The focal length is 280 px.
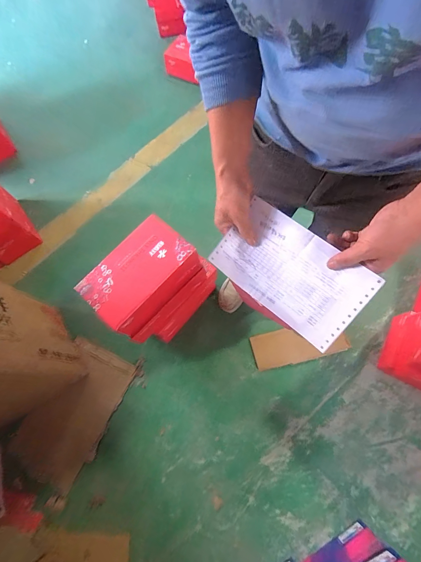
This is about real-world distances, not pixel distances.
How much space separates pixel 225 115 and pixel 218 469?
45.20 inches

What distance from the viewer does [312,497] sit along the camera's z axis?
1.021 meters

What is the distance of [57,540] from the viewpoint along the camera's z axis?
0.980 metres

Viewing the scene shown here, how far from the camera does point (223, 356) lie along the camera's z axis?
1191mm

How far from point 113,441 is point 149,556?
1.279 feet

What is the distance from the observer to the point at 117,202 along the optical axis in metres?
1.470

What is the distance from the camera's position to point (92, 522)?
3.330ft

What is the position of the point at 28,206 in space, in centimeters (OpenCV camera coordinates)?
(-99.0, -40.5, 154.0)

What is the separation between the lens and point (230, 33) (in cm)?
34.0

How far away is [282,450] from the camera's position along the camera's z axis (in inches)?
41.48

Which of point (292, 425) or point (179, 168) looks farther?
point (179, 168)

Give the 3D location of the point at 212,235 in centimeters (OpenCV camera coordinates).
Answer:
(0.8, -21.5, 134.9)

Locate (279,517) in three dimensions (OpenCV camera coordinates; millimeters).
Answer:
(244, 837, 1000)

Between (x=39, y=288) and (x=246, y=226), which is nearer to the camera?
(x=246, y=226)

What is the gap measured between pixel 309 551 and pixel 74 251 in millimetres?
1520

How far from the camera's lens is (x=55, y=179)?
1767mm

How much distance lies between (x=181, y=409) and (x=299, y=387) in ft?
1.582

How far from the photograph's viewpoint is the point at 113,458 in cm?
108.3

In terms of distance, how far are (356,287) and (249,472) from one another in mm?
943

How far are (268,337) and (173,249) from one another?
593 mm

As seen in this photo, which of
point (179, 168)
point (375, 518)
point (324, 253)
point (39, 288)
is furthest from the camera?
point (179, 168)

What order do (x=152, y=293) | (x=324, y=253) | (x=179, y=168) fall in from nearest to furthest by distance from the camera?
(x=324, y=253), (x=152, y=293), (x=179, y=168)

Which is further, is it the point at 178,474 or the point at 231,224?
the point at 178,474
